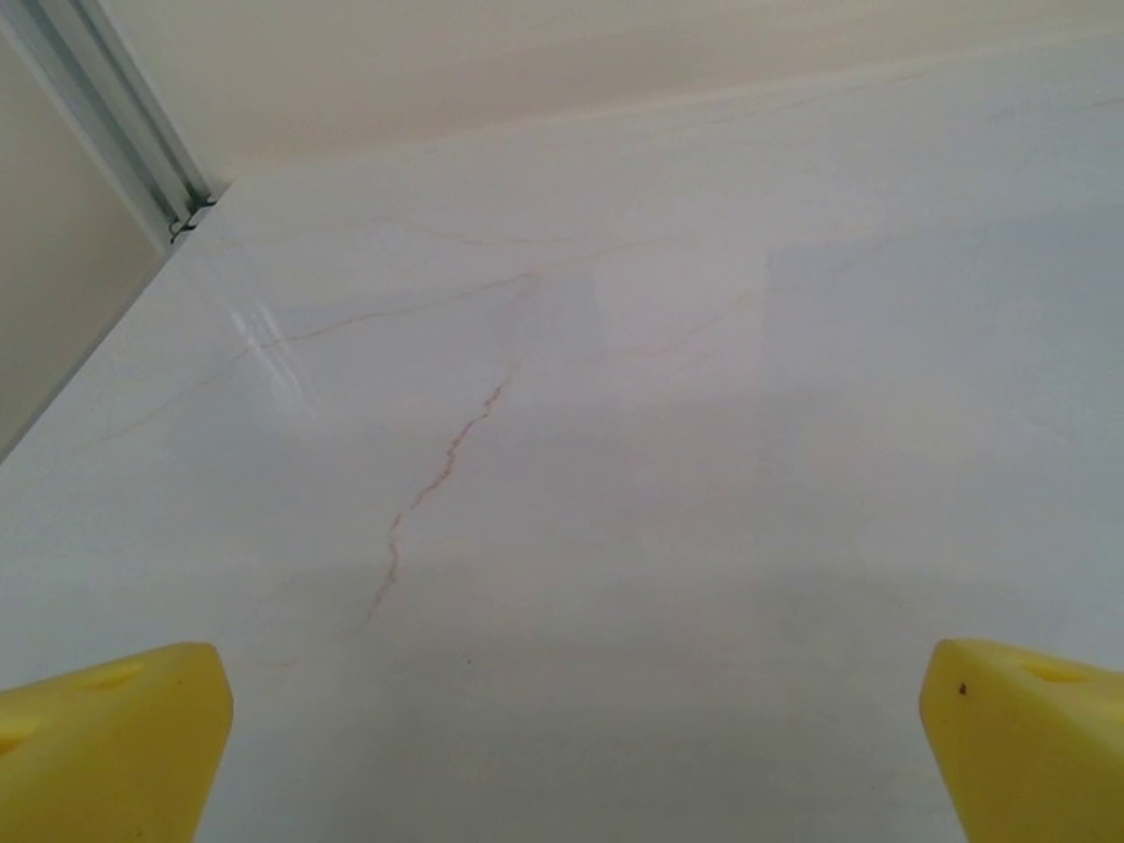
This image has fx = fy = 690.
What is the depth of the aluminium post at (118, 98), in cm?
41.4
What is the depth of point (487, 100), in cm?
42.5
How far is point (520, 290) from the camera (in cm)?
29.1
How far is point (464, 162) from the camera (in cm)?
39.0
